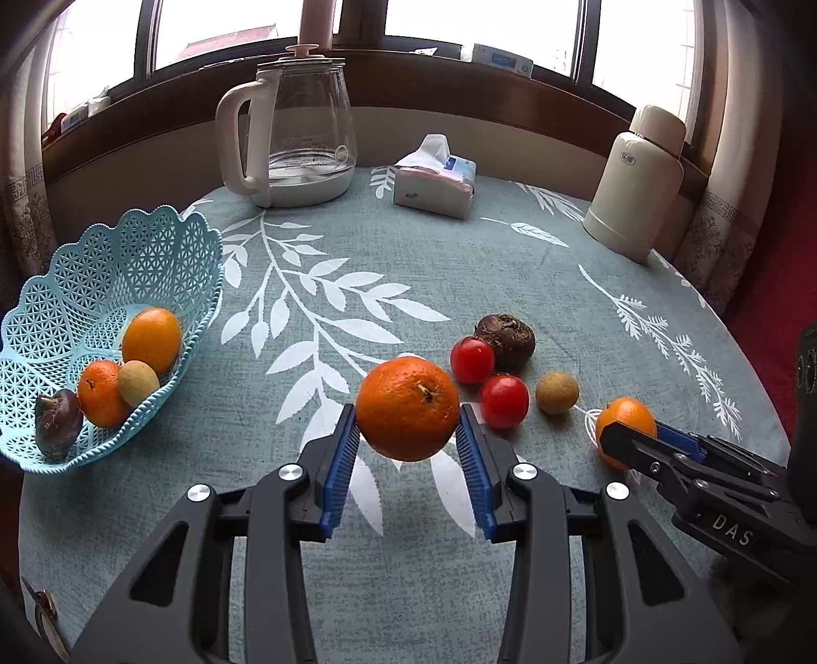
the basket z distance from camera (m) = 0.19
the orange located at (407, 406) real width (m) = 0.04
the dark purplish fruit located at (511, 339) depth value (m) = 0.19
